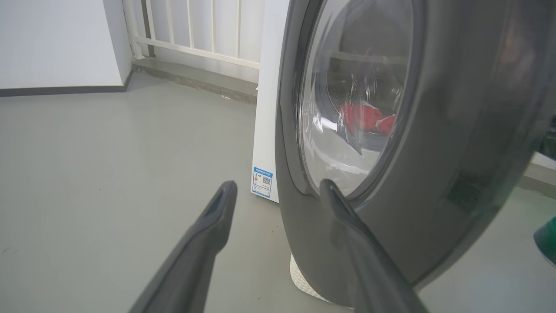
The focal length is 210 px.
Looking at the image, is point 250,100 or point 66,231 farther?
point 250,100

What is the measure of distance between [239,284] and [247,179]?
0.362 meters

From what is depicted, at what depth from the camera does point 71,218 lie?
0.586 metres

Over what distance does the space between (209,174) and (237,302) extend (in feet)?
1.474

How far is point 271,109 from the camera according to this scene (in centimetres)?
52.5

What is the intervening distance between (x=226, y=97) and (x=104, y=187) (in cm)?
87.3

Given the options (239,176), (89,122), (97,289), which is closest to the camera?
(97,289)

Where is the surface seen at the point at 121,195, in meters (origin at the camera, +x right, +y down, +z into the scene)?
(-0.513, 0.140, 0.678)

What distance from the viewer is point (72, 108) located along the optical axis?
3.789ft

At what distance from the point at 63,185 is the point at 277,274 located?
2.526ft

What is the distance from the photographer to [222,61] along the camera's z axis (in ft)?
4.484

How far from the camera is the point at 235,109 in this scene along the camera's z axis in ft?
4.234

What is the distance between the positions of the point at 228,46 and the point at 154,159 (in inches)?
31.69

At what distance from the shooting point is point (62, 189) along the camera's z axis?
66.6 centimetres

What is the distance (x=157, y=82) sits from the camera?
1.552 m

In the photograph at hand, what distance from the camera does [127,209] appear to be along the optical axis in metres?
0.637

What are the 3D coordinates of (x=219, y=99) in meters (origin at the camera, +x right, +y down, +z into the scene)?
(-0.385, -0.349, 1.384)

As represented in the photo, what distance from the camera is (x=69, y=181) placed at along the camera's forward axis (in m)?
0.700

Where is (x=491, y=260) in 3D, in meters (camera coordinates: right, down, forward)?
(0.667, 0.335, 0.617)

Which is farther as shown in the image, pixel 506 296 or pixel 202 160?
pixel 202 160

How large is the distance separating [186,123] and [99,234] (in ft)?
2.169

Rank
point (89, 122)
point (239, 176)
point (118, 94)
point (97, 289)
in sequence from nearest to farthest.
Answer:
point (97, 289) < point (239, 176) < point (89, 122) < point (118, 94)

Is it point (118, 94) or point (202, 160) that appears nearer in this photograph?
point (202, 160)
